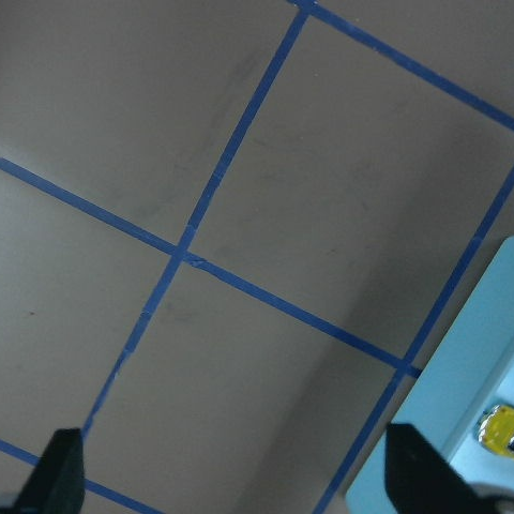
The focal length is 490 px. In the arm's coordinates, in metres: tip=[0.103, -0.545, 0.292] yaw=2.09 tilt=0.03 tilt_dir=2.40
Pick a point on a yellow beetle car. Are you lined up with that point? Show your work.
Yellow beetle car: at (504, 427)
Spot straight below the gripper: (199, 293)
Gap right in the picture ≈ 0.277 m
Gap up in the picture ≈ -0.125 m
Picture right, in the arm's axes = (cos(yaw), sin(yaw)) = (cos(2.09), sin(2.09)) = (-0.496, 0.868)
Picture up, in the arm's axes = (-sin(yaw), cos(yaw)) = (-0.868, -0.496)
Move = gap right × picture right + gap up × picture up = 0.277 × (-0.496, 0.868) + (-0.125) × (-0.868, -0.496) = (-0.029, 0.302) m
Target = tip + move = (0.103, -0.545) + (-0.029, 0.302) = (0.074, -0.243) m
Length of the move = √((-0.029)² + 0.302²) = 0.303 m
Lined up (within 0.02 m)? 0.303 ≥ 0.02, so no
